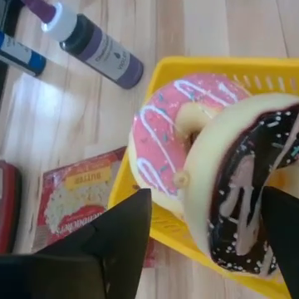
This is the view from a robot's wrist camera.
1. Gripper needs to go left or right to reach the pink-iced donut seen at (x=166, y=142)? Reply in plain English.
Left, as far as I can tell.
2. How far sideways must you move the gripper to be aligned with the chocolate donut seen at (x=247, y=158)? Reply in plain English.
12 mm to the right.
3. How far to go forward till I'm level with the pink-iced donut seen at (x=166, y=142)? Reply in plain English.
The pink-iced donut seen at (x=166, y=142) is 46 mm ahead.
